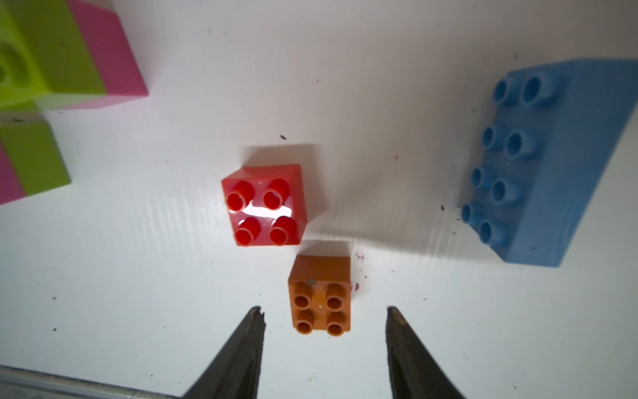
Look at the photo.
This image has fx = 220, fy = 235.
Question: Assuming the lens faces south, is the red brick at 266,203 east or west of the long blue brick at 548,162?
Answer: east

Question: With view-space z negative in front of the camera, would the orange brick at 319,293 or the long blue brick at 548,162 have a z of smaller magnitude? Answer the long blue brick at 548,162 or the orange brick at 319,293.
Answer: the long blue brick

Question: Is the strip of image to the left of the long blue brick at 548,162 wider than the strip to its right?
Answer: yes

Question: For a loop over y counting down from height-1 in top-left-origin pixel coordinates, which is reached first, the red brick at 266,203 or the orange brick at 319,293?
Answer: the orange brick

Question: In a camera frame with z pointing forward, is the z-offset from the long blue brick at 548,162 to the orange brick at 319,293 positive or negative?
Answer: positive

